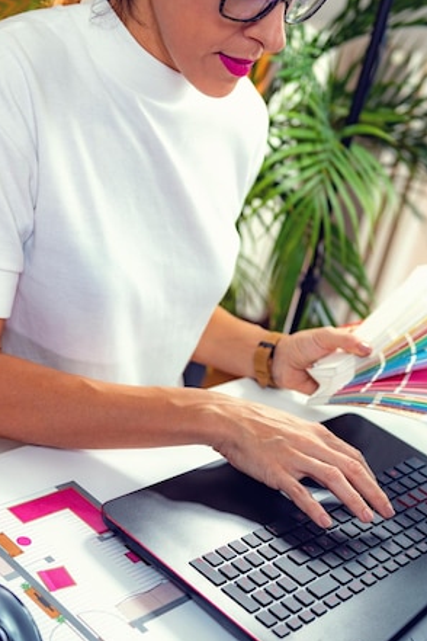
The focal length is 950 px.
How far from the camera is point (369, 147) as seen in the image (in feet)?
7.21

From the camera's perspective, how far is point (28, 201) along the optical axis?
3.33 feet

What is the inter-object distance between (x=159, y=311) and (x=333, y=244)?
2.92ft

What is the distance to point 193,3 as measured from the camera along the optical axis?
992 mm

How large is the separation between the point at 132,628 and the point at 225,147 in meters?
0.70

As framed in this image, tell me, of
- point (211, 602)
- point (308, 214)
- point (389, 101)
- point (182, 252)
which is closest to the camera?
point (211, 602)

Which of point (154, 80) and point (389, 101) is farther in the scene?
point (389, 101)

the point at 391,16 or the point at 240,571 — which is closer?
the point at 240,571

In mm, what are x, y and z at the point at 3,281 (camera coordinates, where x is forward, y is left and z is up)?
(977, 214, 40)

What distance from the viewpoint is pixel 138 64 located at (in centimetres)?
109

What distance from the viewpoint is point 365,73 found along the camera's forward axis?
1.80 m

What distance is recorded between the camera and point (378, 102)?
2.13 metres

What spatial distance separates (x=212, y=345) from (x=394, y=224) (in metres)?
1.49

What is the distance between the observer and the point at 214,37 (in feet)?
3.31

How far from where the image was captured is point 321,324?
2.06 meters

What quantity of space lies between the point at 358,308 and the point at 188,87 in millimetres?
941

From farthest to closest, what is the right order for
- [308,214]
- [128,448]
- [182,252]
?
1. [308,214]
2. [182,252]
3. [128,448]

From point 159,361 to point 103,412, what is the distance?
279 millimetres

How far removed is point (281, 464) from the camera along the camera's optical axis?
91cm

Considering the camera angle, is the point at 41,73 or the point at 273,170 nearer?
the point at 41,73

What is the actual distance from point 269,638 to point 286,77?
1.42 meters

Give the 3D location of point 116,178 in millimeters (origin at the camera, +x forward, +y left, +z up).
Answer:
(1107, 111, 164)

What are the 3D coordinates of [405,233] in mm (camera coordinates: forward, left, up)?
(2691, -541, 245)
